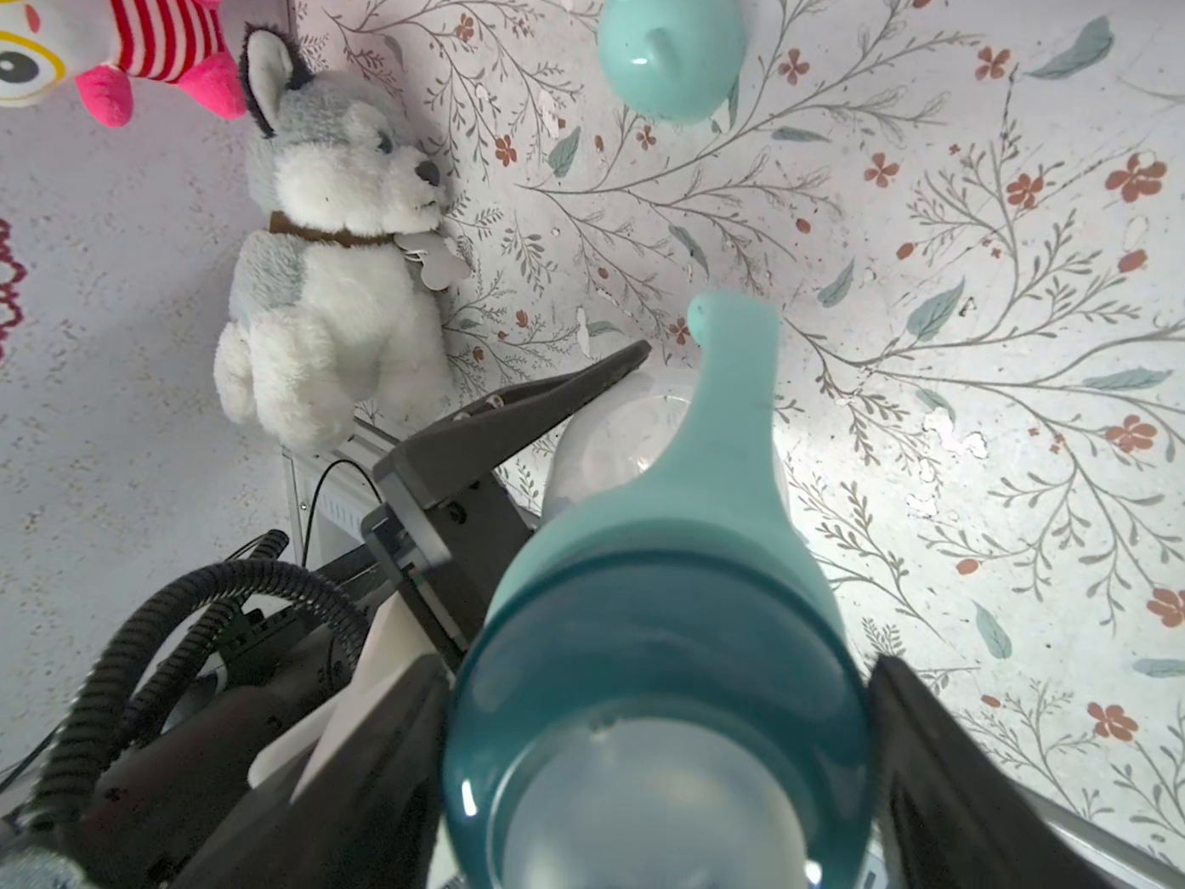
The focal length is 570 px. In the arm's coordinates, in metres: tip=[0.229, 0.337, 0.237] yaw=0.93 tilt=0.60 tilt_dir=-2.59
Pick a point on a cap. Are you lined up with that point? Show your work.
Cap: at (671, 36)
Where the gripper would land if lowered straight down: (663, 694)
Error right in the image ≈ -0.105 m
Error up in the image ≈ 0.142 m
Image right, in the arm's axes = (cos(yaw), sin(yaw)) = (cos(0.93), sin(0.93)) = (0.598, 0.802)
Image up, in the arm's axes = (-sin(yaw), cos(yaw)) = (-0.802, 0.598)
Move = error right × image right + error up × image up = -0.105 × (0.598, 0.802) + 0.142 × (-0.802, 0.598) = (-0.177, 0.001) m
Goal = tip + move = (0.229, 0.337) + (-0.177, 0.001) = (0.052, 0.338) m
Distance to move = √((-0.177)² + 0.001²) = 0.177 m
Lined up (within 0.02 m)? 0.177 ≥ 0.02, so no
